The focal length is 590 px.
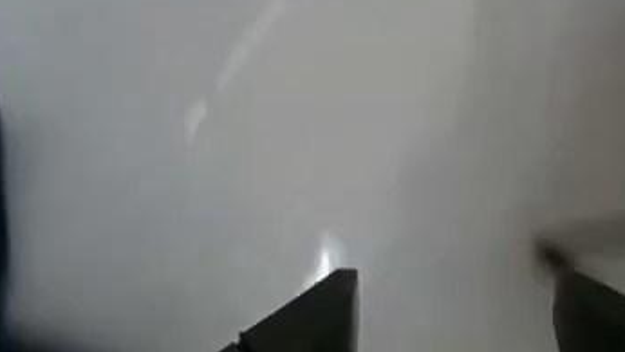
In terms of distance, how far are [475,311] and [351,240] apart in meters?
0.087

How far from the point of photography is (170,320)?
0.974ft

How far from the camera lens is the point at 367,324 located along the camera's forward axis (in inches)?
12.53

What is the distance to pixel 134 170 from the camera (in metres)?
0.308

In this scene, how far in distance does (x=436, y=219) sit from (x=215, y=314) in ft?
0.442

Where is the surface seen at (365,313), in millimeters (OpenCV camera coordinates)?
(30, 75, 319)

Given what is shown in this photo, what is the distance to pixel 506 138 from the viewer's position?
0.364 meters

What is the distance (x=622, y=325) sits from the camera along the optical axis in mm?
75

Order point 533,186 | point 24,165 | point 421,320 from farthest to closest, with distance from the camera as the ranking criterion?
1. point 533,186
2. point 421,320
3. point 24,165

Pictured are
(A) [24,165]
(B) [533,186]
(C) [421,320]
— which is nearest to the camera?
(A) [24,165]

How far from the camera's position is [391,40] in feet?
1.176

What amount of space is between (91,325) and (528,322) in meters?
0.240

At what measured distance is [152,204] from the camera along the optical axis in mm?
306

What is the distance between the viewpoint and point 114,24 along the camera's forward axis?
321mm

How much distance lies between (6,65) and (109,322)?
13.2 cm

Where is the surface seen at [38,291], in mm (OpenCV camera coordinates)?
(-123, 53, 287)

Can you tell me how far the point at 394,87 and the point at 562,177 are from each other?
0.129 meters

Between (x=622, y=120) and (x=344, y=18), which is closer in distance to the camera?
(x=344, y=18)

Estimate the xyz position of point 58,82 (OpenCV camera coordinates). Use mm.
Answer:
(-122, -46, 309)

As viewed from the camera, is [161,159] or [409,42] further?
[409,42]

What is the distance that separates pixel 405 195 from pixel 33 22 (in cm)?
21.0

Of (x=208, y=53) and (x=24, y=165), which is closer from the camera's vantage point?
(x=24, y=165)

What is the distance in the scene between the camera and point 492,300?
33.8 cm
